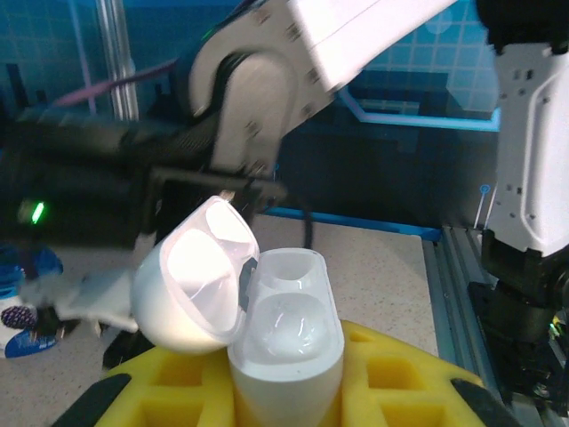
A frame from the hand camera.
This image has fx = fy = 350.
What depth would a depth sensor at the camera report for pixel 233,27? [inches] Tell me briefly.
5.9 inches or so.
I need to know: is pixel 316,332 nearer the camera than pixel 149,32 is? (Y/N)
Y
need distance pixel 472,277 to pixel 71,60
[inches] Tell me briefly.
Straight line: 32.7 inches.
